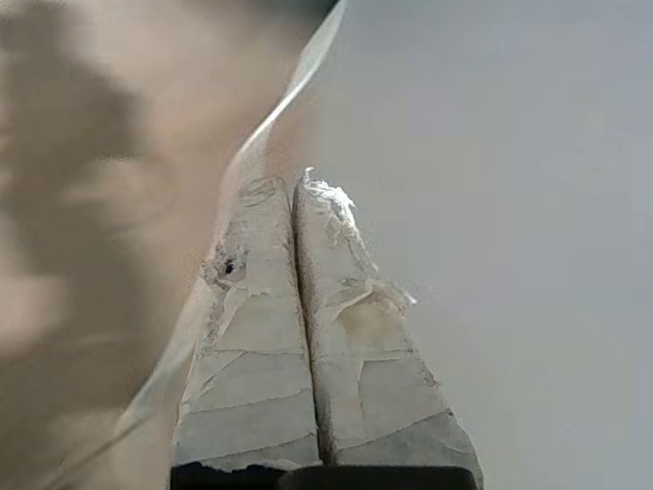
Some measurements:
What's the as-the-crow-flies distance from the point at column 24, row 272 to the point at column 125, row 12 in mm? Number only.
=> 253
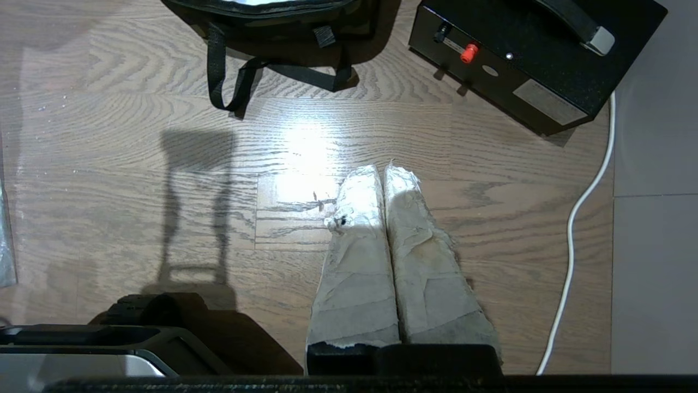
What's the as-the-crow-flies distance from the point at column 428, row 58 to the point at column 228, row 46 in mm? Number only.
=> 339
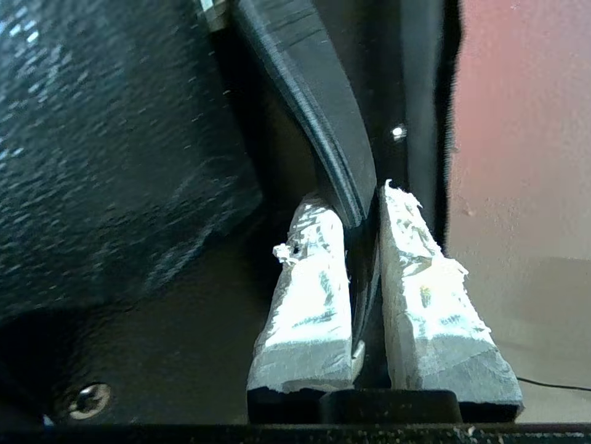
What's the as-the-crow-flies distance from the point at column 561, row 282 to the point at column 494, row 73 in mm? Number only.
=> 223
